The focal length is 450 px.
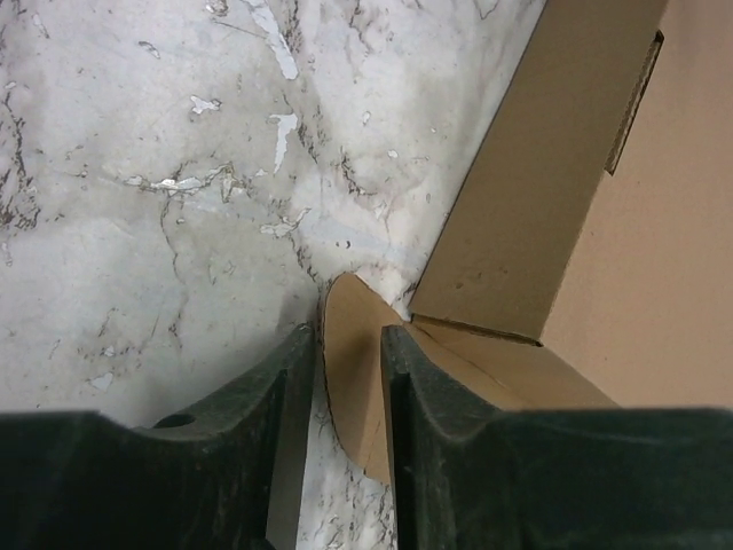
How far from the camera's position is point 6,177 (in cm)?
10.8

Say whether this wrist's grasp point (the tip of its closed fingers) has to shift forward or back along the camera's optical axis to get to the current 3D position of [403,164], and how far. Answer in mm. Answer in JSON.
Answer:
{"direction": "forward", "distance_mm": 27}

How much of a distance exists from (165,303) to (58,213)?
35mm

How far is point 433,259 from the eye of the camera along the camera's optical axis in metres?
0.183

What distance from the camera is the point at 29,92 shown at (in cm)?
11.0

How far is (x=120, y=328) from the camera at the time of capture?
0.124 metres

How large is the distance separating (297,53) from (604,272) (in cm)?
12.3

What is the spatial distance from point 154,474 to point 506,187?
15.8 cm

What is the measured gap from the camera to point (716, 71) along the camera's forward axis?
0.607 feet

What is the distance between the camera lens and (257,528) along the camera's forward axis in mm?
74

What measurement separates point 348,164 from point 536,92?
90mm

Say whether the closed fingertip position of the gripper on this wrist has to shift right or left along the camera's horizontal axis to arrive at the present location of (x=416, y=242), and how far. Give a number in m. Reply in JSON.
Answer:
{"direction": "right", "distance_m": 0.026}

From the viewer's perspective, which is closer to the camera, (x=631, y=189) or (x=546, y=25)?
(x=631, y=189)

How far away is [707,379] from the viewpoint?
0.202 meters

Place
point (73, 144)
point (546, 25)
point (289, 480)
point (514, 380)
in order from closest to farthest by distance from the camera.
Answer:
point (289, 480)
point (73, 144)
point (514, 380)
point (546, 25)

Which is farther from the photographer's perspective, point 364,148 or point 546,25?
point 546,25

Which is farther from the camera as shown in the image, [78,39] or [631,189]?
[631,189]

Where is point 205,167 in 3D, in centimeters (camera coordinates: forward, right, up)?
(13.4, -4.9, 3.3)

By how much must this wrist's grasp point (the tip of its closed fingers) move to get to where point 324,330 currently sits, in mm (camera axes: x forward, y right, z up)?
(8, -9, 0)

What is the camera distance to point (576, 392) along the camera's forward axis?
157mm

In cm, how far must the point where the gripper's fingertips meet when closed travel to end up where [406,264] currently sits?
4.4

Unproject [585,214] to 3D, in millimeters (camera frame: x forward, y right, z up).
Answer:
(138, 67, 19)

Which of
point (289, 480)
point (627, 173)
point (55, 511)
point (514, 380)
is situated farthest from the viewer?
point (514, 380)

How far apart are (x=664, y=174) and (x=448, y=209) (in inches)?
3.16

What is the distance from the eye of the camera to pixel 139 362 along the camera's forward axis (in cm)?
12.8

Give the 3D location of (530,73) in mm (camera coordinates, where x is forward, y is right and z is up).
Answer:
(197, 72, 90)
